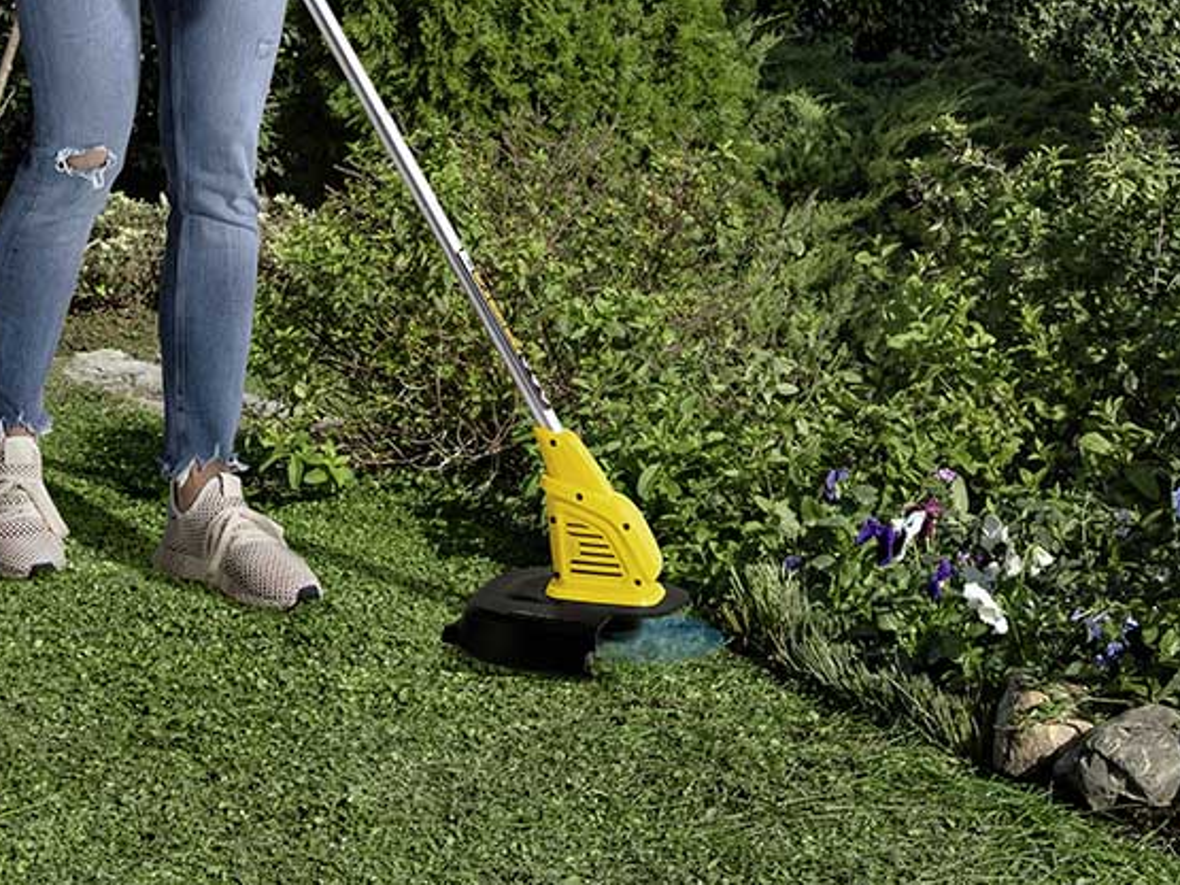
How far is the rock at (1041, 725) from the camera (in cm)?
318.4
